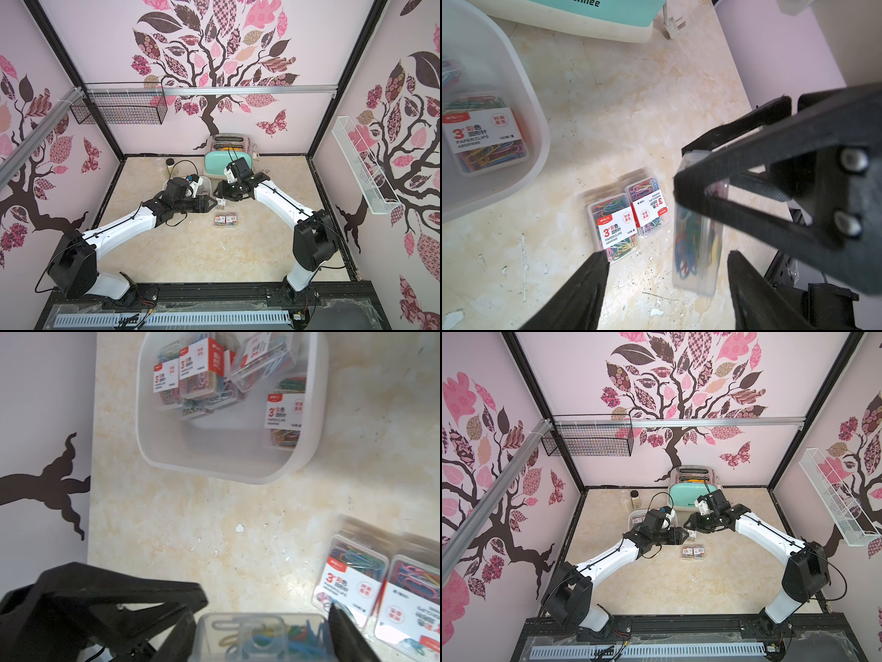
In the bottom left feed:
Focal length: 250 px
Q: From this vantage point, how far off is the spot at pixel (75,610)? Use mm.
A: 157mm
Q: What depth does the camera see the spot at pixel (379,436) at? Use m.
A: 0.197m
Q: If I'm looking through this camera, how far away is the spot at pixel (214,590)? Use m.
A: 0.358m
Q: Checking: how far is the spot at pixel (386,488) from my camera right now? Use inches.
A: 7.7in
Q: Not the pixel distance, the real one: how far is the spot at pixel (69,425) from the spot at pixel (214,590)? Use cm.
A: 50.0cm
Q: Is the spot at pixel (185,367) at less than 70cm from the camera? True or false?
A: true
